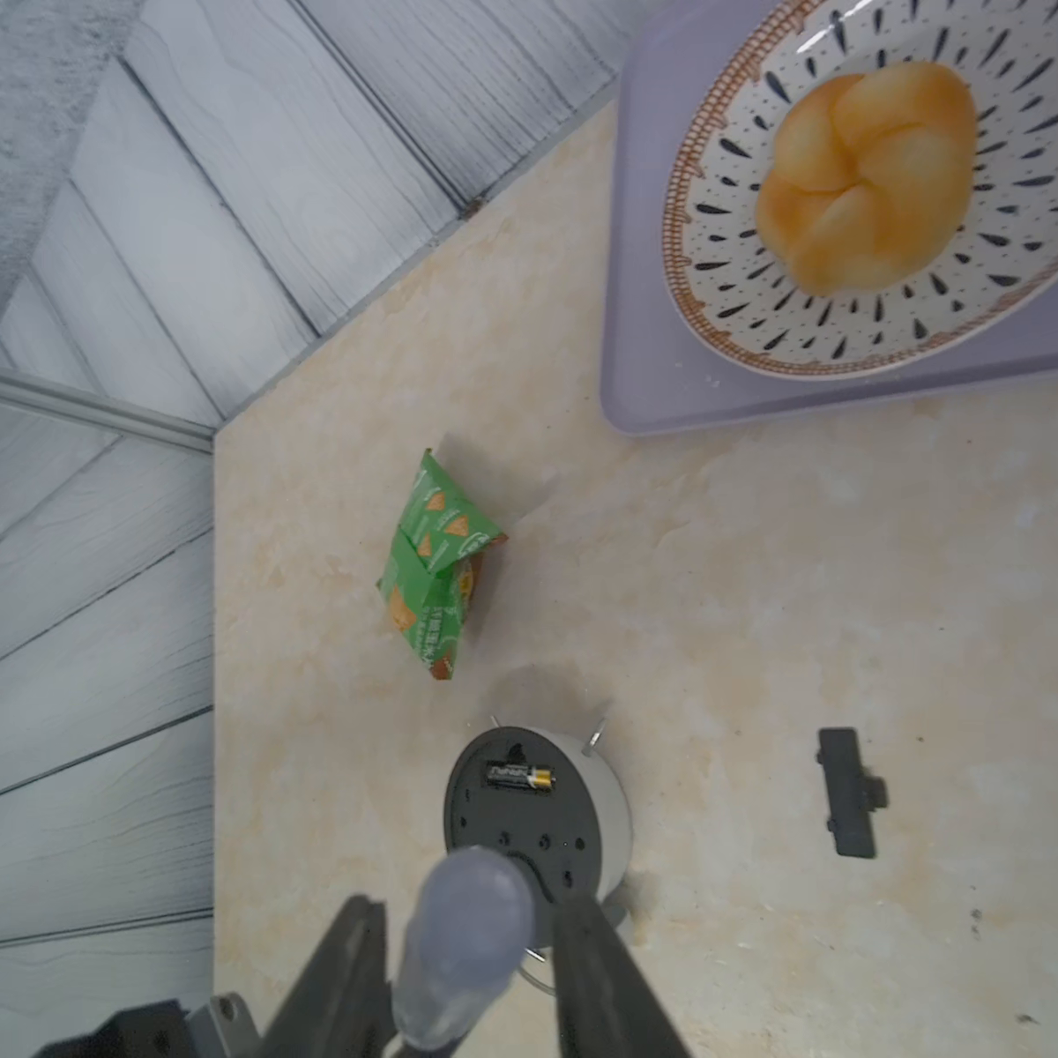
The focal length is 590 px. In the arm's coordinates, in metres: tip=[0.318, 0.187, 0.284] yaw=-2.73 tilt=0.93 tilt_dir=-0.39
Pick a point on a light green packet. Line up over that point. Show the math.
Light green packet: at (439, 541)
Going straight down, the gripper lands at: (852, 744)
Gap right in the picture ≈ -0.231 m
Gap up in the picture ≈ 0.113 m
Picture right, in the arm's axes = (cos(yaw), sin(yaw)) = (cos(-2.73), sin(-2.73)) = (-0.916, -0.400)
Picture up, in the arm's axes = (-sin(yaw), cos(yaw)) = (0.400, -0.916)
Move = gap right × picture right + gap up × picture up = -0.231 × (-0.916, -0.400) + 0.113 × (0.400, -0.916) = (0.257, -0.011) m
New position = tip + move = (0.318, 0.187) + (0.257, -0.011) = (0.575, 0.176) m
Length of the move = √(0.257² + (-0.011)²) = 0.257 m
Lined up to begin with (within 0.02 m)? 0.257 ≥ 0.02, so no
